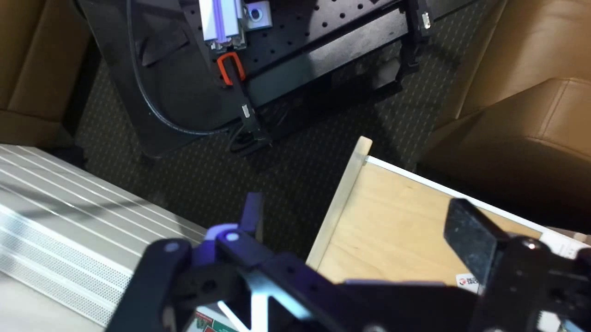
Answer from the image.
Out of the black table at [173, 95] and the slatted radiator at [92, 203], closest to the camera is the black table.
Of the spot at pixel [97, 206] and the spot at pixel [338, 258], the one farther from the camera is the spot at pixel [97, 206].
When the spot at pixel [401, 102] and the spot at pixel [441, 17] are compared by camera distance, the farther is the spot at pixel [401, 102].
Looking at the spot at pixel [18, 172] and the spot at pixel [117, 157], the camera sits closer to the spot at pixel [18, 172].
The z-distance from the camera to the spot at pixel [252, 269] is 9.4 centimeters.
